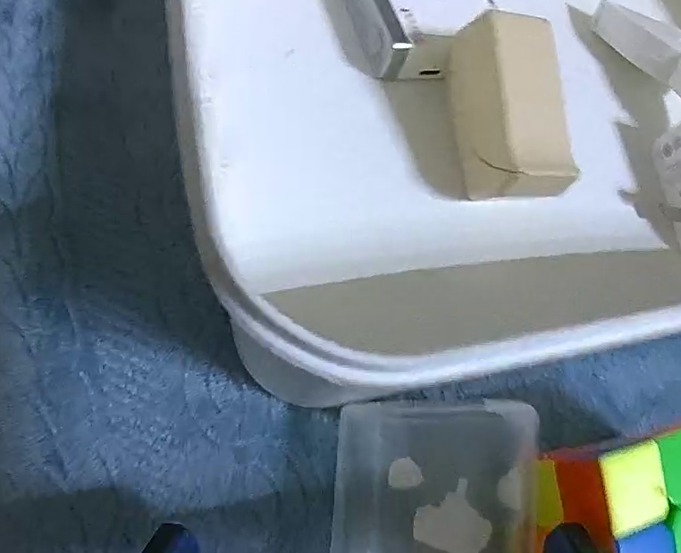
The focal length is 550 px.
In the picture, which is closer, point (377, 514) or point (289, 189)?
point (377, 514)

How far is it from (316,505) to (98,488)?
0.058 metres

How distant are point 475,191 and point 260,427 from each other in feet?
0.322

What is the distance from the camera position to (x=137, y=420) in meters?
0.134

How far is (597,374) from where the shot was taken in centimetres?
16.7

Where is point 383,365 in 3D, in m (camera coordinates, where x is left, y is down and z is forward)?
(-0.005, 0.011, 0.067)

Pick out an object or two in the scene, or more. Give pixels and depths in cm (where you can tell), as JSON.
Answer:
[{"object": "colour cube", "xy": [677, 523], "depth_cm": 9.8}, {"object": "white bin", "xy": [543, 327]}, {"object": "clear case", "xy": [427, 532]}]

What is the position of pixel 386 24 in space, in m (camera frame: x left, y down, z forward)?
(-0.015, -0.089, 0.177)

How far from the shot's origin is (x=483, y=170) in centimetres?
16.5

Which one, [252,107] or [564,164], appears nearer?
[564,164]

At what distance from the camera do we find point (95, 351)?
13.8 centimetres

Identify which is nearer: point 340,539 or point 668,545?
point 668,545

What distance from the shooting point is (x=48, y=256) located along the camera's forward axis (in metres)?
0.145

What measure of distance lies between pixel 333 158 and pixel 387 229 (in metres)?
0.029

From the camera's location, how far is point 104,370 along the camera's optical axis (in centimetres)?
13.7

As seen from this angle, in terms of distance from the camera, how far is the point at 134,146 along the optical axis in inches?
6.40

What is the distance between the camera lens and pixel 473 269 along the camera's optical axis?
169 mm

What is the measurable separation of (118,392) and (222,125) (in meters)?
0.088
